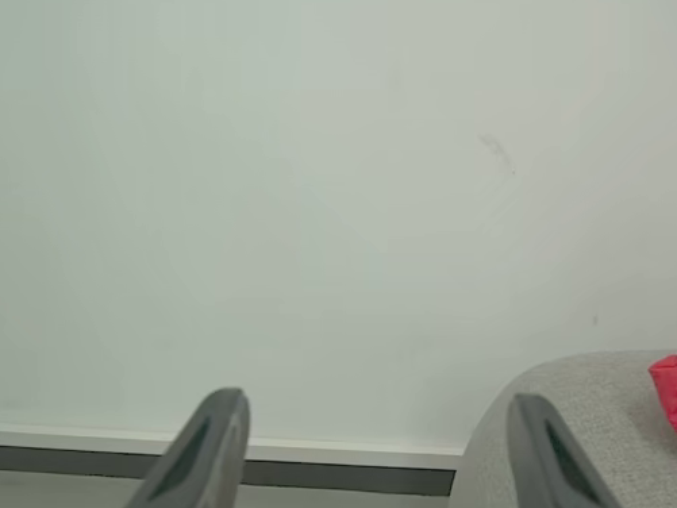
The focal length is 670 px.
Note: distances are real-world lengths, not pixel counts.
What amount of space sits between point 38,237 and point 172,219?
0.147 meters

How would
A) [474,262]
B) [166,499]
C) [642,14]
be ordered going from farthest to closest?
[474,262] → [642,14] → [166,499]

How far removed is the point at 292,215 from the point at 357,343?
0.518 ft

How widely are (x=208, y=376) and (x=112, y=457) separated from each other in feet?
0.579

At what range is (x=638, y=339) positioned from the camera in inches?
27.55

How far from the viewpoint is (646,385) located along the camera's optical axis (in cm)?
39.7

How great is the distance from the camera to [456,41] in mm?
625

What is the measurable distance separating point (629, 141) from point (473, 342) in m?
0.255

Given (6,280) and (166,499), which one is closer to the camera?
(166,499)

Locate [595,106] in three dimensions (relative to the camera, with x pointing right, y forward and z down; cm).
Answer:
(23.7, 62.8, -13.6)

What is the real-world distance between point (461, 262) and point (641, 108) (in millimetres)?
220

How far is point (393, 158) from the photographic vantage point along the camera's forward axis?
26.14 inches

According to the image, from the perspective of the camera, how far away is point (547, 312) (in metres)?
0.700

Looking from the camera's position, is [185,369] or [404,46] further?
[185,369]

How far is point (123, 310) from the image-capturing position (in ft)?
2.454

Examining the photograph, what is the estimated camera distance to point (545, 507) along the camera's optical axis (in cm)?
8.1

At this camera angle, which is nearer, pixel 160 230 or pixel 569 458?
pixel 569 458

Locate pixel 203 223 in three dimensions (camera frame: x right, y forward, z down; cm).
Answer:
(-13.9, 70.6, -2.9)

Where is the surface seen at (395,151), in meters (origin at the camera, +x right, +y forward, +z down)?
(0.054, 0.662, -0.096)

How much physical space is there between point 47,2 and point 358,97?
29.0cm

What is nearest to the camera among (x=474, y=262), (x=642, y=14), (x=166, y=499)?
(x=166, y=499)

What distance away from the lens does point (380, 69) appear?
2.098 ft

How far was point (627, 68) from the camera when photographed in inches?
24.20
